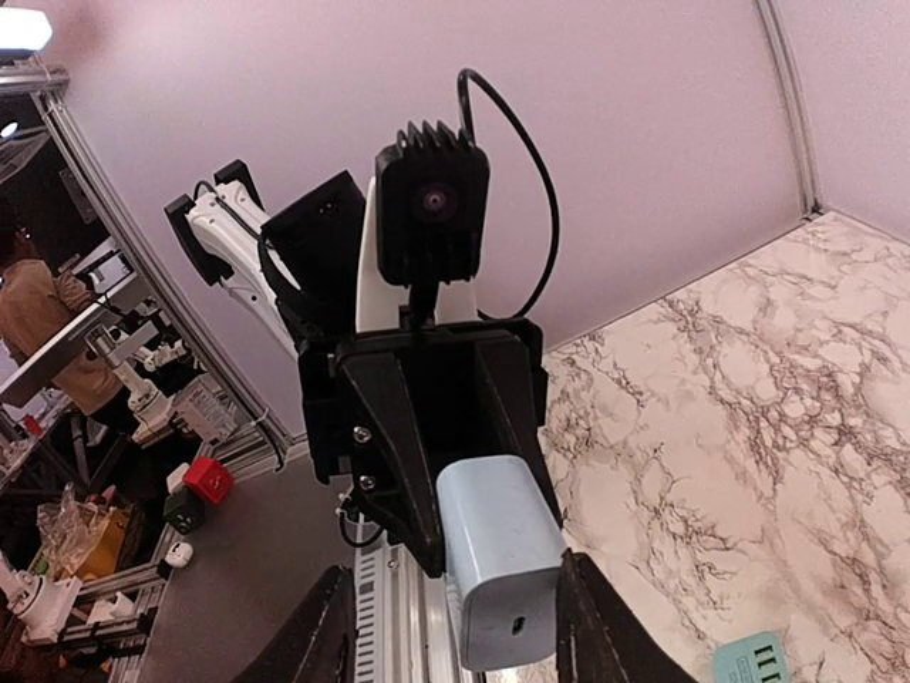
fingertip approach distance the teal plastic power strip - 5 centimetres
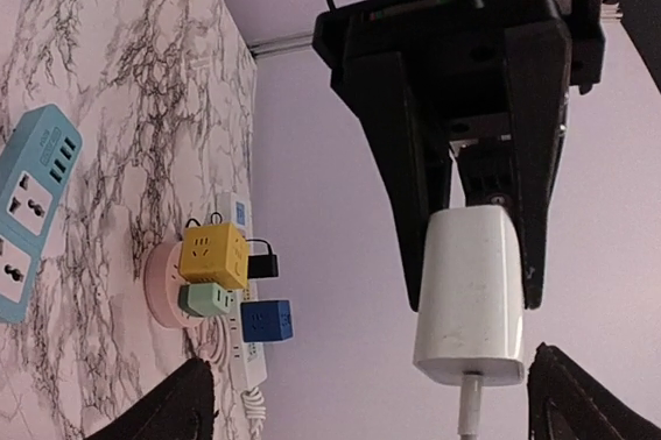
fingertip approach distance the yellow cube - 27 centimetres
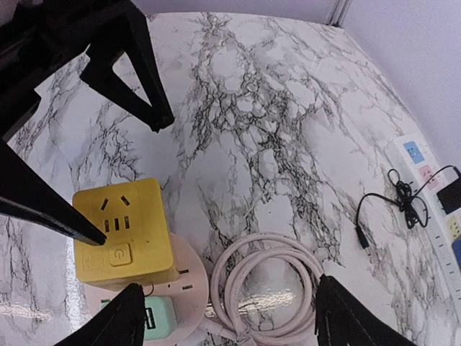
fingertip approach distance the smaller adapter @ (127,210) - 5 centimetres
